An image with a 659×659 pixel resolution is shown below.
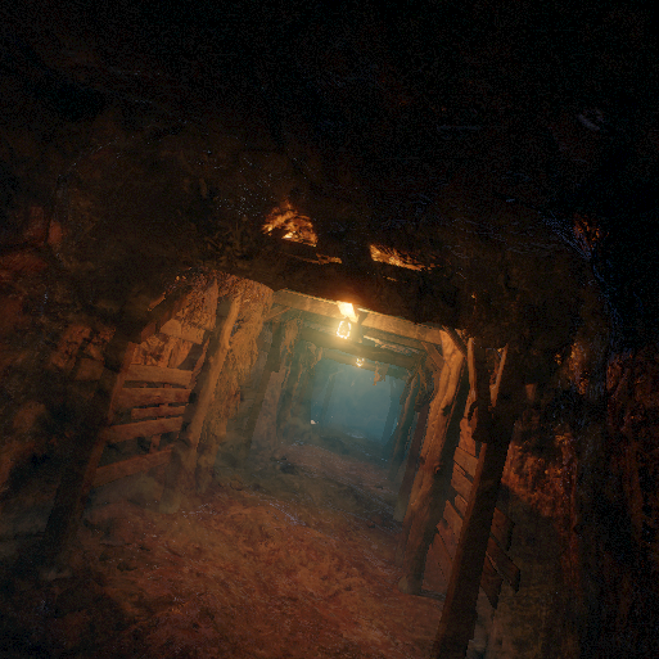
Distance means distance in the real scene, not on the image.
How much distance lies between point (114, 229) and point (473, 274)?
12.9 feet

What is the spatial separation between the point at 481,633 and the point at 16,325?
21.8 ft

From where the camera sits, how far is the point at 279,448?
14.3 metres

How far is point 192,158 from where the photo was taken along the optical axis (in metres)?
3.95

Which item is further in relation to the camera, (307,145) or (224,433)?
(224,433)

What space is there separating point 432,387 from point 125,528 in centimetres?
659

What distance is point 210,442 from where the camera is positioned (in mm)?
8058

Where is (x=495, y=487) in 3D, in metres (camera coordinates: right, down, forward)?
(1.59, 1.52, 3.93)

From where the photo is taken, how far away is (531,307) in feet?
12.6

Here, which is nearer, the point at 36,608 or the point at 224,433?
the point at 36,608

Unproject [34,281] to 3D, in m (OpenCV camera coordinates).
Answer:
(-2.71, -0.43, 3.79)

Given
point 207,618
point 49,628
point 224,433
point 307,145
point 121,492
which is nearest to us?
point 307,145

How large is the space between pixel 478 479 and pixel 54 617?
4.26m

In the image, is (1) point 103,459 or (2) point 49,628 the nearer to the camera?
(2) point 49,628

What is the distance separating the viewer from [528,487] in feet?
14.6

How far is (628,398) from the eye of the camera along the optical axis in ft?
9.04

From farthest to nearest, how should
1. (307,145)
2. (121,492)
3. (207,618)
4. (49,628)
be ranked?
1. (121,492)
2. (207,618)
3. (49,628)
4. (307,145)

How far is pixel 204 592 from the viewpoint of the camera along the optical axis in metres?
4.75

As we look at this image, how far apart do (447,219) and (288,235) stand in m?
2.13

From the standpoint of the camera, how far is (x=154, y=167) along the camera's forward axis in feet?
14.2

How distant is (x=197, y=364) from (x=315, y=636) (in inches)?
185

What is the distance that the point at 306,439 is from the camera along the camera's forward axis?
1842 centimetres

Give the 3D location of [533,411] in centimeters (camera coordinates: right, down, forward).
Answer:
(226, 91, 452)
